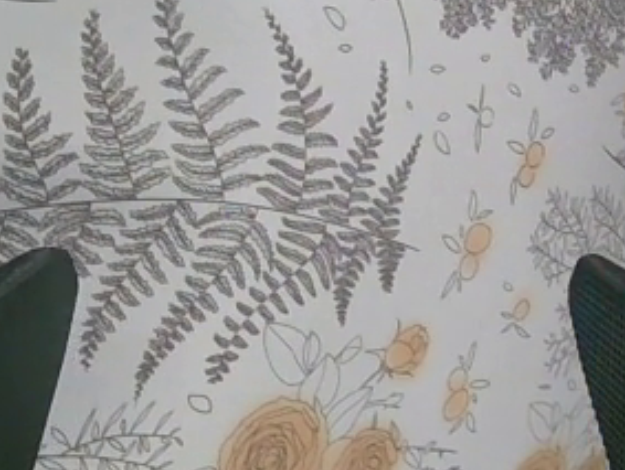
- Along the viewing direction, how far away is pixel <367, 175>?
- approximately 25.1 cm
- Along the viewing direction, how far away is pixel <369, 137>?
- approximately 24.6 cm
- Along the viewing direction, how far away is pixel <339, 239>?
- approximately 25.0 cm
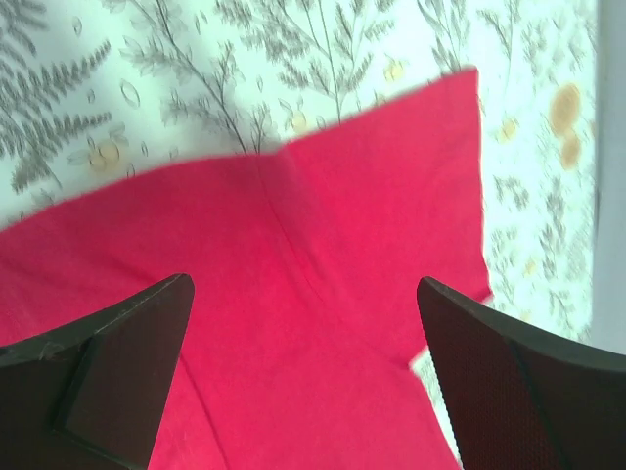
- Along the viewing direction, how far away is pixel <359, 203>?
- approximately 23.6 cm
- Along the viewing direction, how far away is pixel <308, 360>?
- approximately 25.5 cm
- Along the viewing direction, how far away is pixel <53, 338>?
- approximately 8.5 cm
